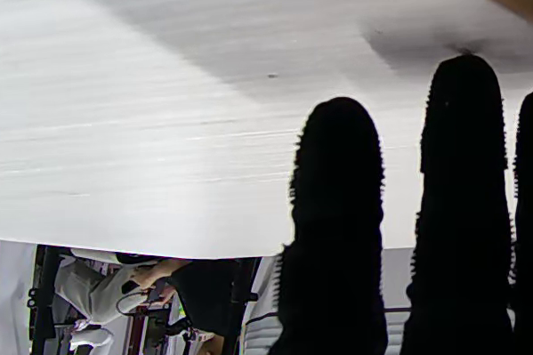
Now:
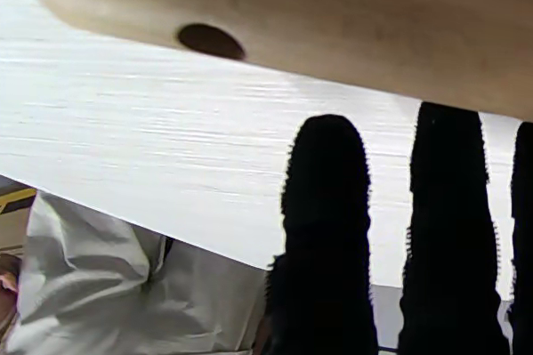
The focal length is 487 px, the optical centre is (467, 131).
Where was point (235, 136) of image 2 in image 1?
[35, 110]
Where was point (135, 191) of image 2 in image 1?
out of view
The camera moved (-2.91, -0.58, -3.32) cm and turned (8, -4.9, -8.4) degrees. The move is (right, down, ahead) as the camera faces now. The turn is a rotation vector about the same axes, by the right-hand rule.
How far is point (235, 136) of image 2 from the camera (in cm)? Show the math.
Match in image 1: (35, 110)
Lens distortion: too large to triangulate
Estimated depth ≈ 20.0 cm
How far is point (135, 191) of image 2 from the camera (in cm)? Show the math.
Match in image 1: out of view, so can't triangulate
Estimated depth ≈ 30.5 cm
